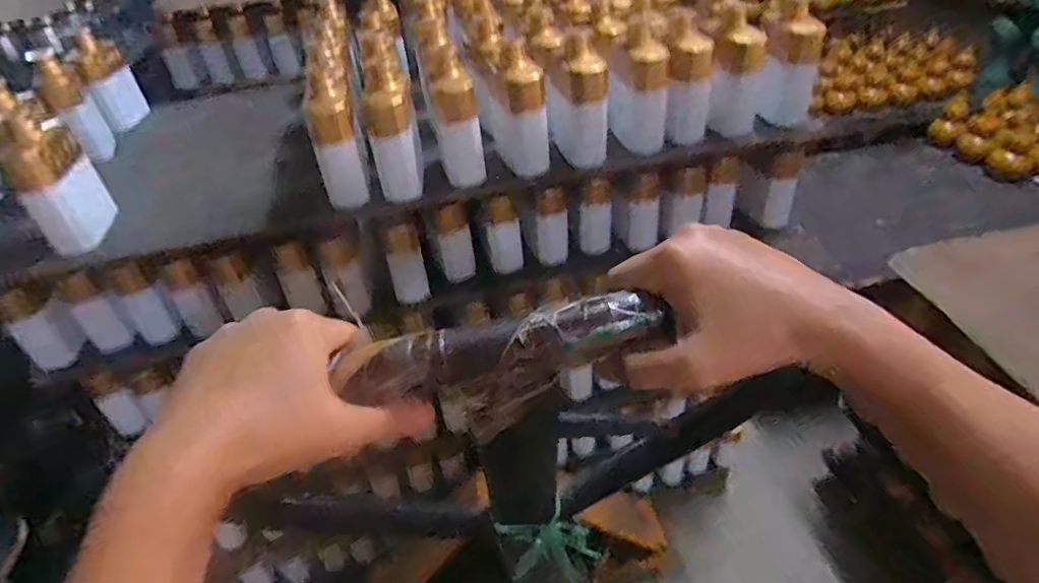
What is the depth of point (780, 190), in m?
0.88
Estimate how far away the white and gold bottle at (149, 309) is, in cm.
80.2
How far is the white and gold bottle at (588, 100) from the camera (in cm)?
76.8
